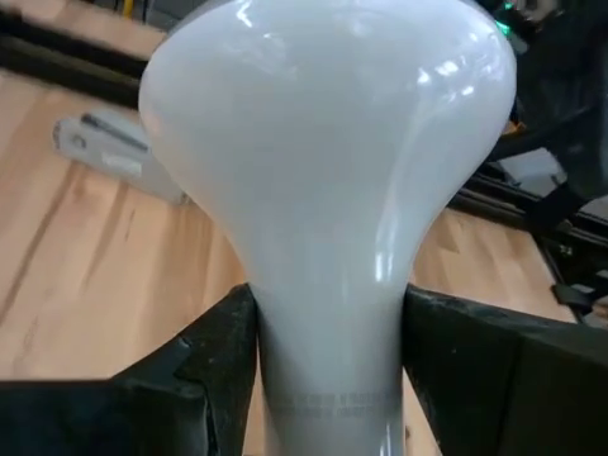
Range to the surface at <446, 361> in meters? Just the number. -> 0.082
Range to the surface at <378, 247> in meters? Just the number. -> 0.091
Range to the surface at <15, 23> in meters? Just the number. -> 0.451
Range to the surface at <521, 357> in meters? Just the number. -> 0.064
Range to the surface at <136, 405> in meters? Just the number. -> 0.036
